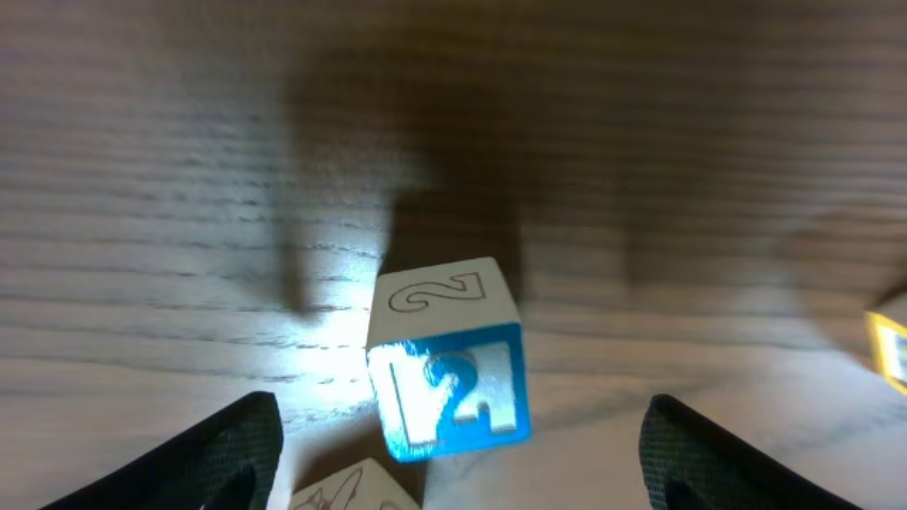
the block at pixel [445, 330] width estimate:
1 inch
